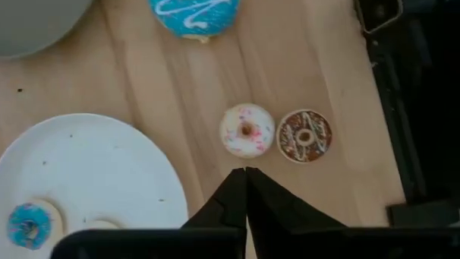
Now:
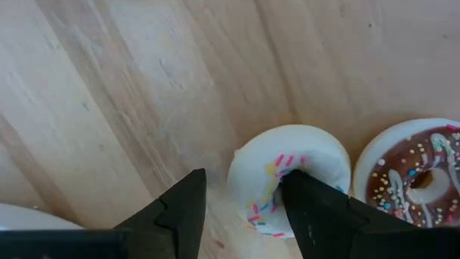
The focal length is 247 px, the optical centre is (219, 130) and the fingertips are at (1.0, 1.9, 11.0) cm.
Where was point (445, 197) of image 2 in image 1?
[312, 143]
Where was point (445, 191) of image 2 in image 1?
[312, 141]
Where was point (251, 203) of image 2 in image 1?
[226, 127]
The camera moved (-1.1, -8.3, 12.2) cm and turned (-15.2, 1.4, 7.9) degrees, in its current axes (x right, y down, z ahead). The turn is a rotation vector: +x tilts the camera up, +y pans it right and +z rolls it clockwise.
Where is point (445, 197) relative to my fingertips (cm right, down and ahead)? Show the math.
In image 1: (312, 143)
Lens distortion: small
Corrected for the turn = (312, 143) rotated by (15.2, -1.4, -7.9) degrees = (304, 64)
Disparity in x = 304 - 445 = -141 px
Pixels from centre = 304 - 219 = 85 px
Depth = (focal length * move right - pixels from centre * move ahead) / disparity = (247 * (-1.1) - 85 * 12.2) / (-141) = (-271.7 - 1037) / (-141) = -1308.7 / (-141) = 9.3 cm
Right of the camera = (x - centre x) * depth / focal length = (445 - 219) * 9.3 / 247 = 8.5 cm
Down from the camera = (y - centre y) * depth / focal length = (197 - 130) * 9.3 / 247 = 2.5 cm
Offset = (right, down, depth) - fingertips = (8.5, 2.5, 9.3) - (1.0, 1.9, 11.0) = (7.5, 0.6, -1.7) cm
Would the fingertips close on that exact spot? no
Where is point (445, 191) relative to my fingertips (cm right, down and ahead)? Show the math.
In image 1: (312, 141)
Lens distortion: small
Corrected for the turn = (312, 141) rotated by (15.2, -1.4, -7.9) degrees = (304, 62)
Disparity in x = 304 - 445 = -141 px
Pixels from centre = 304 - 219 = 85 px
Depth = (focal length * move right - pixels from centre * move ahead) / disparity = (247 * (-1.1) - 85 * 12.2) / (-141) = (-271.7 - 1037) / (-141) = -1308.7 / (-141) = 9.3 cm
Right of the camera = (x - centre x) * depth / focal length = (445 - 219) * 9.3 / 247 = 8.5 cm
Down from the camera = (y - centre y) * depth / focal length = (191 - 130) * 9.3 / 247 = 2.3 cm
Offset = (right, down, depth) - fingertips = (8.5, 2.3, 9.3) - (1.0, 1.9, 11.0) = (7.5, 0.4, -1.7) cm
Would the fingertips close on that exact spot? no
